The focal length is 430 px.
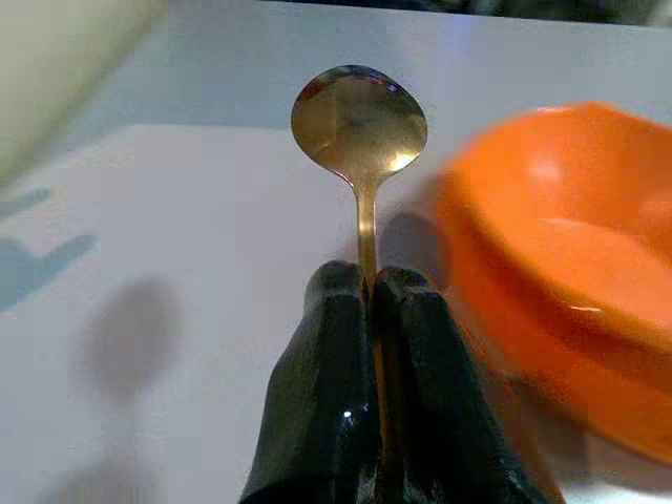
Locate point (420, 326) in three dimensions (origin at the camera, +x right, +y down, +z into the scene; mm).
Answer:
(14, 13, 69)

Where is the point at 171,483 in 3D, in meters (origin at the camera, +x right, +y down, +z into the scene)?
(-0.057, 0.081, 0.146)

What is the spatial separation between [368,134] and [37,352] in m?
0.163

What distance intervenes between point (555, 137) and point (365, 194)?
17.6cm

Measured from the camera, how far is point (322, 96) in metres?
0.127

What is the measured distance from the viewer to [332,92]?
0.419 feet

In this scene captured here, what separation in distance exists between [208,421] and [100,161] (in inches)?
7.94

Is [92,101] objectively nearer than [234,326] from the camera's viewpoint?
No

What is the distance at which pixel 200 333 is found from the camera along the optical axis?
190mm

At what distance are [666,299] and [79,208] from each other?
0.316 m

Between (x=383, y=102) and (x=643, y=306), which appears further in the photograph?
(x=643, y=306)

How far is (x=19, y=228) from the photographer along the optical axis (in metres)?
0.229

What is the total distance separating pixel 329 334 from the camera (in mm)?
68

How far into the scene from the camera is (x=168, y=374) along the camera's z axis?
0.174 m

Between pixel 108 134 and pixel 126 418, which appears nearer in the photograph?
pixel 126 418

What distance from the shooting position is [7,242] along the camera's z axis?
22.0 cm

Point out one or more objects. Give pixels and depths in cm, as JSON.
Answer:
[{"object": "golden spoon", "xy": [359, 117], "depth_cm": 12.7}]

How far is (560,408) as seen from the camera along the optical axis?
173 millimetres
